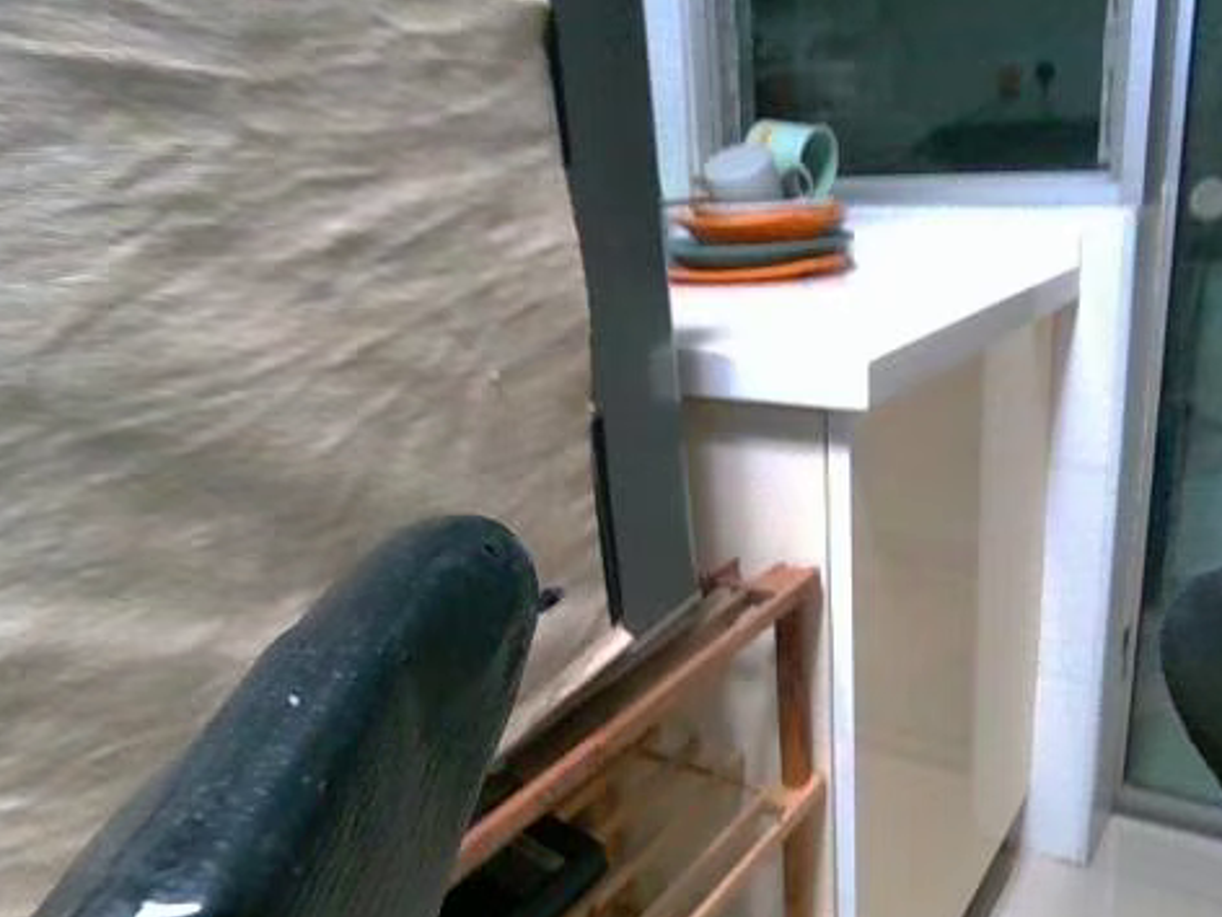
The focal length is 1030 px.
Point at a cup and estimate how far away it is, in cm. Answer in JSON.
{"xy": [803, 151], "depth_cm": 96.1}
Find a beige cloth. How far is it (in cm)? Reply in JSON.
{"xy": [267, 301], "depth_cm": 38.4}
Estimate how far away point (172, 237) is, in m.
0.353
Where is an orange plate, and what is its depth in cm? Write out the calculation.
Location: (803, 218)
Endpoints: (688, 228), (840, 218)
Apparent span = √((840 - 688)² + (228 - 218)²) = 152 px
True span ≈ 14.3 cm
Depth = focal length × true span / apparent span = 1030 × 14.3 / 152 = 96.9 cm
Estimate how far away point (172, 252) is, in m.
0.354
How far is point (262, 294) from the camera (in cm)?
38.2
